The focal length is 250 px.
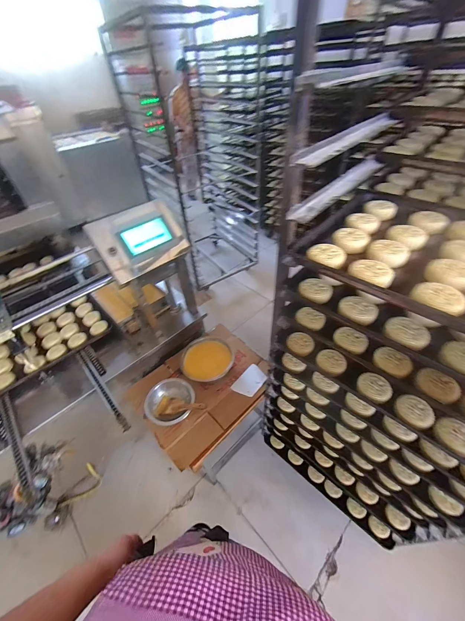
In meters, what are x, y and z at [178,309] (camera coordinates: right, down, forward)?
(-0.272, -0.003, 1.279)

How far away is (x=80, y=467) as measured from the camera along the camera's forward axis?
129.2 cm

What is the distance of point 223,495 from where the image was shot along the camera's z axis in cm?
125.1

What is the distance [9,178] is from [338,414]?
2032mm

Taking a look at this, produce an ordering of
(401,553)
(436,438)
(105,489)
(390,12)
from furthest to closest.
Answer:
1. (390,12)
2. (105,489)
3. (401,553)
4. (436,438)

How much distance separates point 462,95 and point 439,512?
1150 millimetres

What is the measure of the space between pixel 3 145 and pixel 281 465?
2245 millimetres

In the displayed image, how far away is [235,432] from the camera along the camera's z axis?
137.3cm

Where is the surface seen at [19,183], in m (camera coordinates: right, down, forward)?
(-1.255, -0.747, 1.496)

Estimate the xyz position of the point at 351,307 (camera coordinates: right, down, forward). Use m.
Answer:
(0.248, -0.007, 0.527)

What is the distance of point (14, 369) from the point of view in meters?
1.042

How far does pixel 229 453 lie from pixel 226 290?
1.404 m

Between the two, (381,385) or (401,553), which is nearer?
(381,385)

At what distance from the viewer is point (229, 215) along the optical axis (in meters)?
2.719

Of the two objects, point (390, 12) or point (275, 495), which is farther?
point (390, 12)

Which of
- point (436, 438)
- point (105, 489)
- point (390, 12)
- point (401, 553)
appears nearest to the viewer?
point (436, 438)

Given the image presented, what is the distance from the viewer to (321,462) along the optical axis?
1.035 m

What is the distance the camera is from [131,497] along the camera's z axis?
1.261 metres

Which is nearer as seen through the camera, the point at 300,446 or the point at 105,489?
the point at 300,446

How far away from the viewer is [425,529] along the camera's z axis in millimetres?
772

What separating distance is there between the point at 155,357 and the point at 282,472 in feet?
2.803

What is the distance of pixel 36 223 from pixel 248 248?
1633 millimetres

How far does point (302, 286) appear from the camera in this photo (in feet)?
1.932
